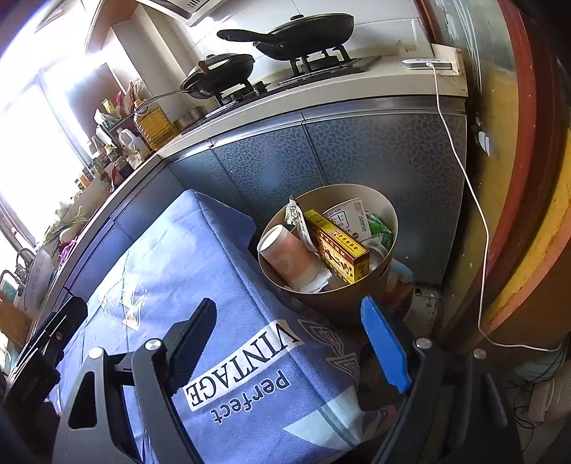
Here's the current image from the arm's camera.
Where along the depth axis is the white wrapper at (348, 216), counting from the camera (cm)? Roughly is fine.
28 centimeters

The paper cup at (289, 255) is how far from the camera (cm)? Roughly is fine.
31 centimeters

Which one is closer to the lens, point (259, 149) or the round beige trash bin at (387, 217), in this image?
The round beige trash bin at (387, 217)

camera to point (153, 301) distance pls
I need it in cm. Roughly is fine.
30 centimeters

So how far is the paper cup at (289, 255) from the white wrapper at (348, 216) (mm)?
99 millimeters

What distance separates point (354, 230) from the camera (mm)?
285 millimeters

